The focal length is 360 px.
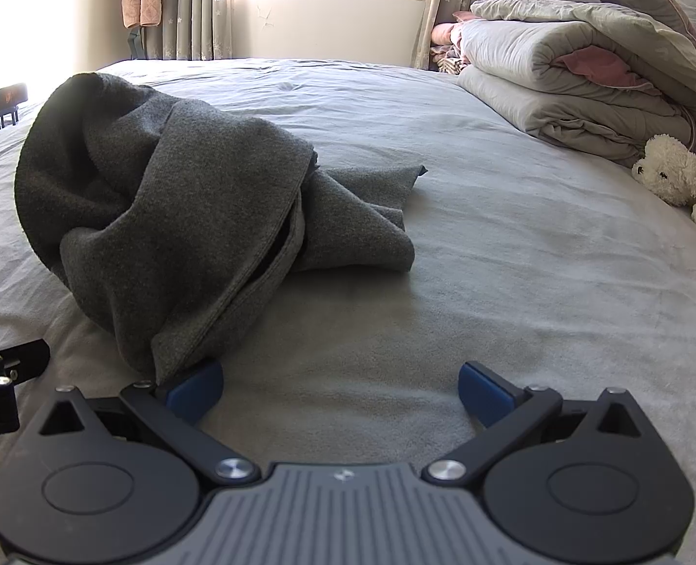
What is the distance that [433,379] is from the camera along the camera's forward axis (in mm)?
149

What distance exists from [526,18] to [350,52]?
5.663 feet

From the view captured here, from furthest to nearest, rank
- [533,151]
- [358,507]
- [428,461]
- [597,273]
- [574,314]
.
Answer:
[533,151], [597,273], [574,314], [428,461], [358,507]

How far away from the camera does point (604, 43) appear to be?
41.7cm

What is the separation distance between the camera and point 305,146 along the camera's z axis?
0.535ft

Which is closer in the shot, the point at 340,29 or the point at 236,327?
the point at 236,327

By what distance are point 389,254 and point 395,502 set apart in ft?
0.482

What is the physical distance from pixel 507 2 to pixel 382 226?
36.16 inches

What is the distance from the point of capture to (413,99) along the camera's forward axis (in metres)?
0.672

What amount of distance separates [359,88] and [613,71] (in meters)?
0.519

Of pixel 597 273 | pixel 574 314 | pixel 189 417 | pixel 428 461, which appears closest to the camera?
pixel 189 417

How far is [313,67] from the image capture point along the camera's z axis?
99.9 centimetres

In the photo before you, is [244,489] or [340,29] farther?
[340,29]

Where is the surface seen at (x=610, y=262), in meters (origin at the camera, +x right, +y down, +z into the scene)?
(0.220, -0.016, 0.244)

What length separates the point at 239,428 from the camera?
12.3 cm

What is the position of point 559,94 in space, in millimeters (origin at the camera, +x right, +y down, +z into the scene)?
(382, -336, 505)

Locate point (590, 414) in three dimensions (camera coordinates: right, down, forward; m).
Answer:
(0.059, 0.032, 0.069)

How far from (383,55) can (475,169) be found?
2.133 metres

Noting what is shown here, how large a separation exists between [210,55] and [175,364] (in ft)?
8.349

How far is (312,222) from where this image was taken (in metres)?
0.174

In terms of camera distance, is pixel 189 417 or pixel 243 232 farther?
pixel 243 232

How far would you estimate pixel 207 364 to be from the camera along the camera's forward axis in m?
0.126

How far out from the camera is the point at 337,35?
6.420 feet
